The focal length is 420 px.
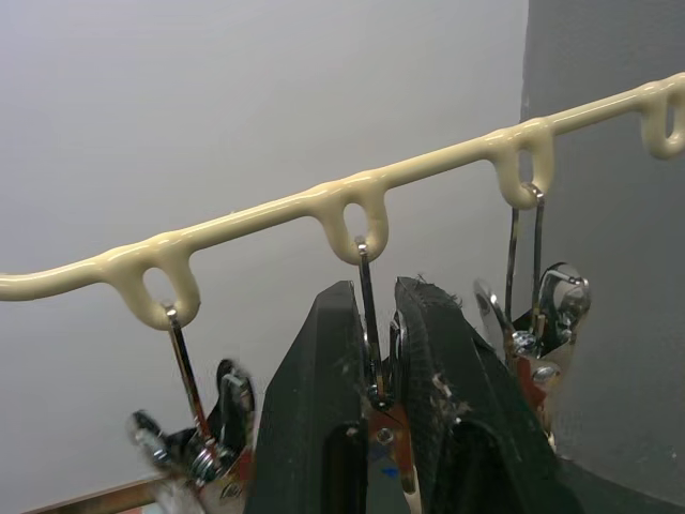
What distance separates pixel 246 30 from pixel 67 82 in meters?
0.294

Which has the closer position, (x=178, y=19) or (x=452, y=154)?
(x=452, y=154)

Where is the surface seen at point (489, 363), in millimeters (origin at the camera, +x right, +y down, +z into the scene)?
(25, 19, 69)

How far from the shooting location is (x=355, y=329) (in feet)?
0.255

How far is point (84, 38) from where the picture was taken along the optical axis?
64.2 centimetres

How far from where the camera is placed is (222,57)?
0.700 m

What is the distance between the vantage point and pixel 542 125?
0.111 m

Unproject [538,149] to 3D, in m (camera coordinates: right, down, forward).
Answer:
(0.054, -0.028, 0.114)

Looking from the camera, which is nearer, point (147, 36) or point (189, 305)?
point (189, 305)

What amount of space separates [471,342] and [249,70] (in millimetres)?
746

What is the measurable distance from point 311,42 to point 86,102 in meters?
0.384

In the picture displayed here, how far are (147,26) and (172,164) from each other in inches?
8.53

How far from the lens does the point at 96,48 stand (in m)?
0.652

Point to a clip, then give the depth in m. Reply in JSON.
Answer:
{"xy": [377, 396], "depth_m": 0.086}

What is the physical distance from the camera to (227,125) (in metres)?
0.742

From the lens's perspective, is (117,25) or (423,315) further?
(117,25)

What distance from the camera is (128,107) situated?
0.694m

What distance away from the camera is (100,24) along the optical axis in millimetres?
641
